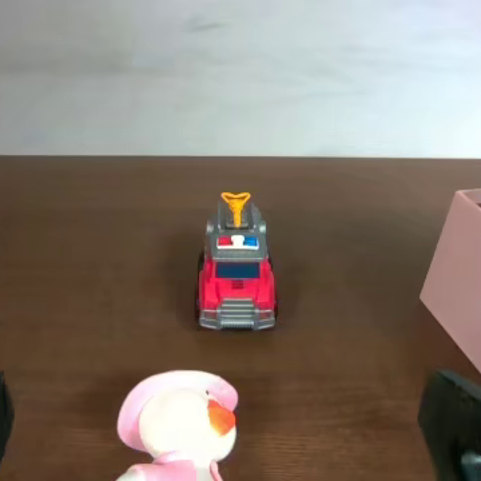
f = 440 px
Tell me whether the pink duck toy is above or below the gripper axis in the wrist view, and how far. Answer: 11.3 cm down.
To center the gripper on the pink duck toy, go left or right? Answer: Left.
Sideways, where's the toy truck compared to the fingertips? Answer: 1.3 cm right.
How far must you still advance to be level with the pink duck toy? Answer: 9.4 cm.
